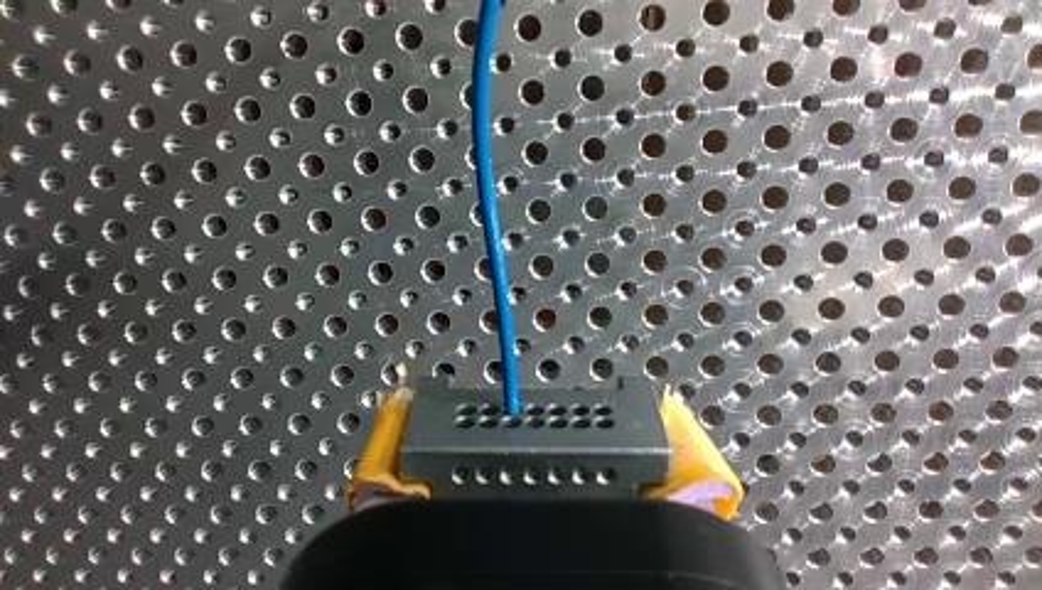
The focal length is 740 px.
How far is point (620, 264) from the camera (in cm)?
26.4
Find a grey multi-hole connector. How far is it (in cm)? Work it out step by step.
Position in the image: (583, 446)
Edges: (403, 439), (664, 436)
Size in the image = √((664 − 403)² + (439 − 436)²) = 261 px
Real size ≈ 4.0 cm
Distance from the camera = focal length × real size ÷ size in the image = 740 × 4.0 ÷ 261 = 11.3 cm
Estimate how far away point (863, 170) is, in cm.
24.8
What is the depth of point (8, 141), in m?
0.273
